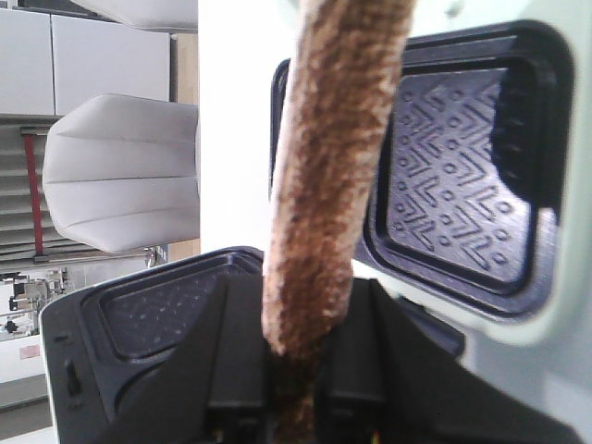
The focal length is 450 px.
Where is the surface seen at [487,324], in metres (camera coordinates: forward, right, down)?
(0.221, 0.092, 0.059)

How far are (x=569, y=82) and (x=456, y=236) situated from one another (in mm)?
89

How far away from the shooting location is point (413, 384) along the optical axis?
0.243ft

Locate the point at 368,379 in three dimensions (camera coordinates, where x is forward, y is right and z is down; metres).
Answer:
(0.081, 0.013, 0.032)

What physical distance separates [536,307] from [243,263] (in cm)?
21.9

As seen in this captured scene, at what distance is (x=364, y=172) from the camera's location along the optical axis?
8.3 centimetres

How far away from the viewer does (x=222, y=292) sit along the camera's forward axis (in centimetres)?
10.3

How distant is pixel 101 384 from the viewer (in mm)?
220

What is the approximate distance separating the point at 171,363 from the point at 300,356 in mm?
27

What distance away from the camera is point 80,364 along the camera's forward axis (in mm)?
236

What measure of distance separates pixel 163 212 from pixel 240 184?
965 millimetres

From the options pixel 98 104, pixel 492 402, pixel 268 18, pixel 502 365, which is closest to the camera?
pixel 492 402

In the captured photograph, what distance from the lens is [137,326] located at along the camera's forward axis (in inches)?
10.84

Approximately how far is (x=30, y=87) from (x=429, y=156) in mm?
2966

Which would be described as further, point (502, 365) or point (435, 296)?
point (502, 365)

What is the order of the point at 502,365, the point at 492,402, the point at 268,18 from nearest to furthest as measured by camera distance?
the point at 492,402
the point at 502,365
the point at 268,18

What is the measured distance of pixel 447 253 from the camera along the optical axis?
0.243 m

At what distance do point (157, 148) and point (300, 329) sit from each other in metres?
1.497

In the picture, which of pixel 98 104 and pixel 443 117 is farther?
pixel 98 104

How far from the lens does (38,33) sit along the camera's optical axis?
2.592m

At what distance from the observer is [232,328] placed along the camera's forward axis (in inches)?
3.57

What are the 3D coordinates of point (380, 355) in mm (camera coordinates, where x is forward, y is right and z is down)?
(86, 16, 29)
